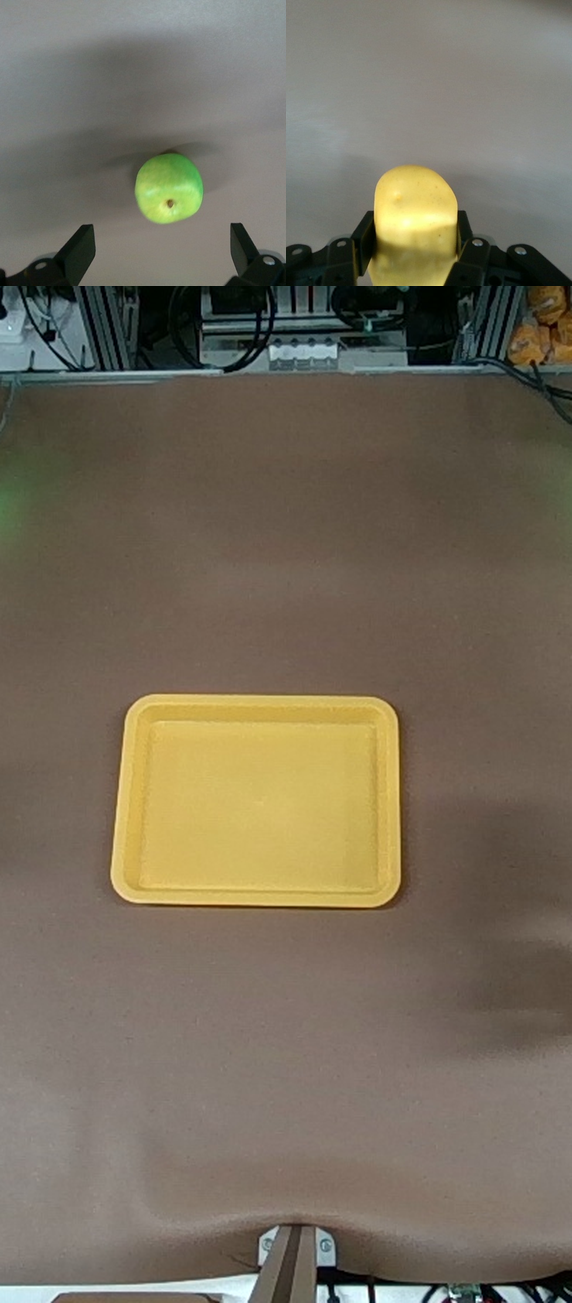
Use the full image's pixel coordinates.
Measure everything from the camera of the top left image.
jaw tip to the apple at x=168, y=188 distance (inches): 3.7
